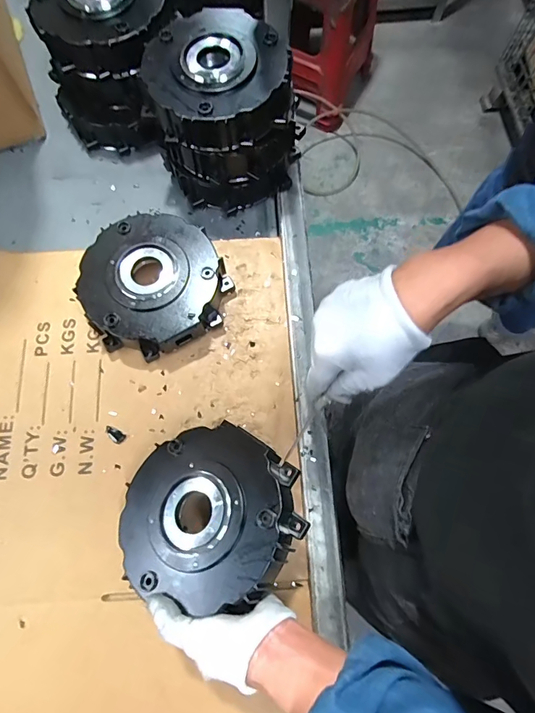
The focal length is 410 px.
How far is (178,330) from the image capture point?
1.563 feet

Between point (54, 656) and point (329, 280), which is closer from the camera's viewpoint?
point (54, 656)

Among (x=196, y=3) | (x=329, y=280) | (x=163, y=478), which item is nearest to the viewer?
(x=163, y=478)

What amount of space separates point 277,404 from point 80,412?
240 mm

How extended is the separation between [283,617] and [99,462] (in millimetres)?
269

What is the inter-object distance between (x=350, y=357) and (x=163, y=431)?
28.5 cm

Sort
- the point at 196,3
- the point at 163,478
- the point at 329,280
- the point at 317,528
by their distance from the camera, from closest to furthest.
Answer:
the point at 163,478, the point at 317,528, the point at 196,3, the point at 329,280

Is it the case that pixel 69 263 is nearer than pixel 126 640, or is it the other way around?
pixel 126 640

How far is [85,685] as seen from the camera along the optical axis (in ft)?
1.379

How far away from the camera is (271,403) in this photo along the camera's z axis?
1.632 ft

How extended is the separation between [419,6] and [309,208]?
1.194 metres

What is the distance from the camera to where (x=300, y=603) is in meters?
0.435

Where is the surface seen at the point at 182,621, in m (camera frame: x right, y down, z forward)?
(-0.072, 0.223, 0.344)

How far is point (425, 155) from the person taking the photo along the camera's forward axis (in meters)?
1.632

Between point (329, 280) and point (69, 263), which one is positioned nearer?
point (69, 263)

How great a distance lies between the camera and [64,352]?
1.699 feet

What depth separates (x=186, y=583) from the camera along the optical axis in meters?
0.366

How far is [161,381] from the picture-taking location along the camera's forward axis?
0.507m

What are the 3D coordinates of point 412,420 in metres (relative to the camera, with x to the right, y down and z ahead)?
(0.138, 0.061, 0.388)

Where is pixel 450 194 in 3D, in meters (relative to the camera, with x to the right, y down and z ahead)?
(0.702, -0.622, 1.555)

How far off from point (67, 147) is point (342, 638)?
2.474 ft

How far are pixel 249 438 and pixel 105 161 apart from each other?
18.99 inches

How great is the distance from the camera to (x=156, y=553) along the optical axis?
384 mm
